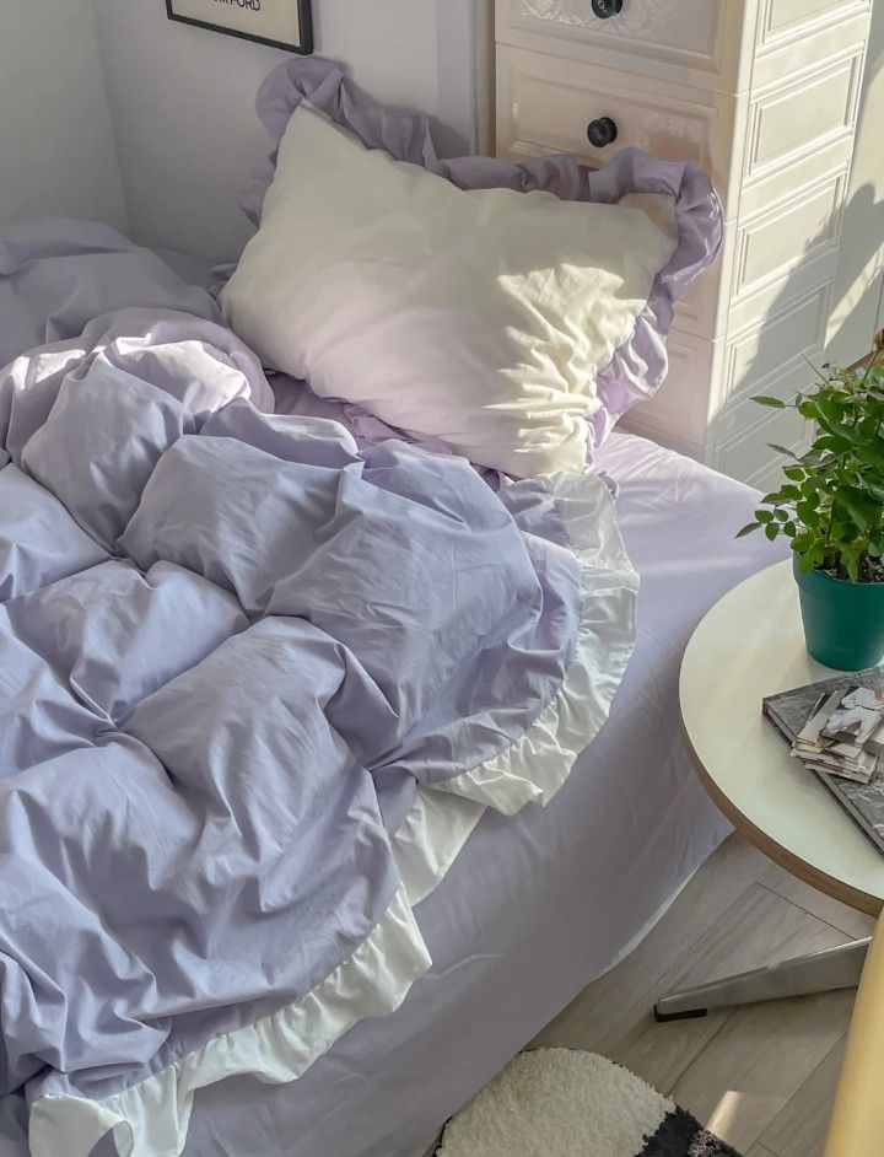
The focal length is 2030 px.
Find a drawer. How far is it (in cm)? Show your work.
Pixel: (618, 96)
Edge pixels: (497, 93), (740, 138)
Apparent size = √((740 − 497)² + (138 − 93)²) = 247 px
True size ≈ 38.9 cm
Distance from the camera = focal length × true size ÷ apparent size = 2030 × 38.9 ÷ 247 = 319.7 cm
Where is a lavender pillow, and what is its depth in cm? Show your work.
Pixel: (531, 175)
Edge pixels: (269, 75), (685, 289)
Apparent size = √((685 − 269)² + (289 − 75)²) = 468 px
True size ≈ 74.1 cm
Distance from the camera = focal length × true size ÷ apparent size = 2030 × 74.1 ÷ 468 = 321.4 cm
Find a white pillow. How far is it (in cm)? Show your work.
Pixel: (442, 295)
Edge pixels: (251, 243), (623, 343)
Apparent size = √((623 − 251)² + (343 − 243)²) = 385 px
True size ≈ 59.7 cm
Distance from the camera = focal length × true size ÷ apparent size = 2030 × 59.7 ÷ 385 = 314.8 cm
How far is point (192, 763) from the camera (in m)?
2.562
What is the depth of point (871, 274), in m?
3.841
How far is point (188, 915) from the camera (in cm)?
247.3
